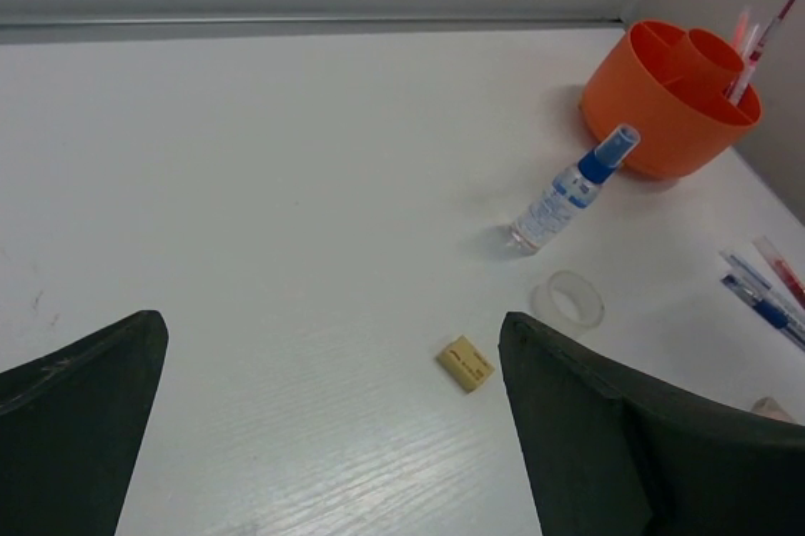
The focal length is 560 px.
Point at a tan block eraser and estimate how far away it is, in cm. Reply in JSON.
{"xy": [459, 358], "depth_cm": 36.9}
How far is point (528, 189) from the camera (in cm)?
50.0
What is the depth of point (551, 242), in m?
0.473
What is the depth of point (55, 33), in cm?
43.6
